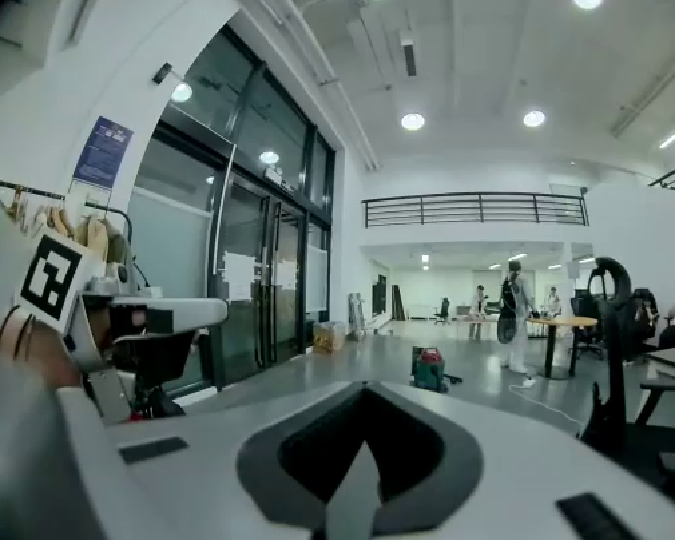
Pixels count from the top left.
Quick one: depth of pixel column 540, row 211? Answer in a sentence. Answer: The range from the camera to pixel column 540, row 211 is 3.61 m.
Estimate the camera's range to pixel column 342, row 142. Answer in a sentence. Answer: Looking through the camera, pixel column 342, row 142 is about 4.47 m away.
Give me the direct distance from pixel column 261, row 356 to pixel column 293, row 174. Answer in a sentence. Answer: The segment joining pixel column 261, row 356 and pixel column 293, row 174 has a length of 3.07 m.
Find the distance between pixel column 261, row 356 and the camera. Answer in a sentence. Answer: Relative to the camera, pixel column 261, row 356 sits at a depth of 2.59 m.
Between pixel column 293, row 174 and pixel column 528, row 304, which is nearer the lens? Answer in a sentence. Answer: In the comparison between pixel column 528, row 304 and pixel column 293, row 174, the closer to the camera is pixel column 528, row 304.
